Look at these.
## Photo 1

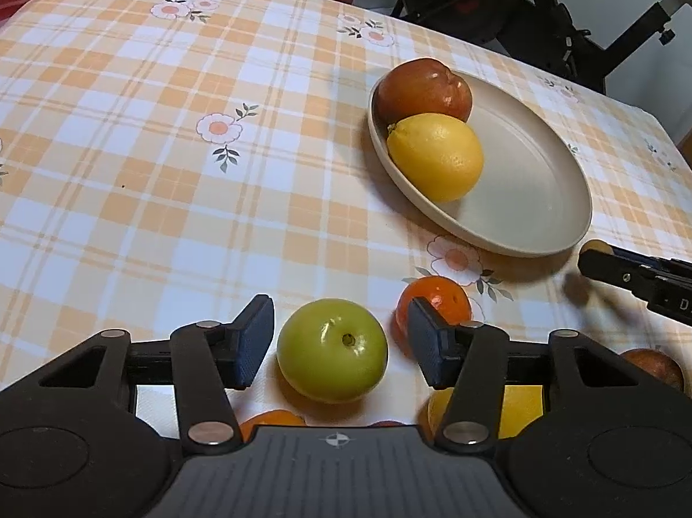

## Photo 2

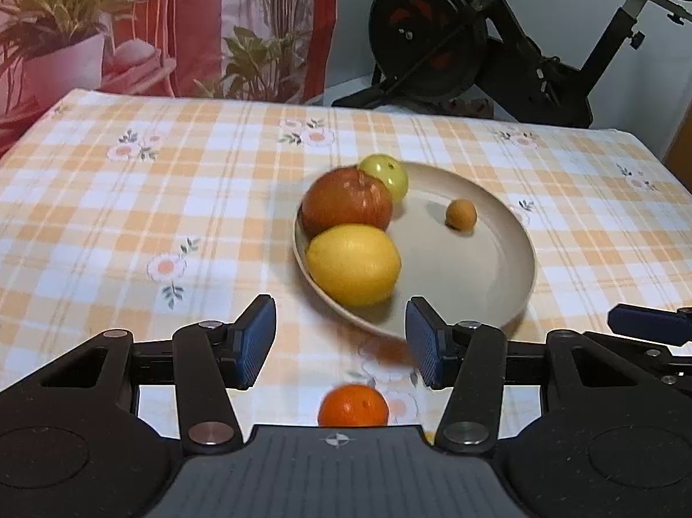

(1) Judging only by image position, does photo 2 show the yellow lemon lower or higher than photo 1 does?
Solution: lower
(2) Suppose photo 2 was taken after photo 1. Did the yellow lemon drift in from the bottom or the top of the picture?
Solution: the top
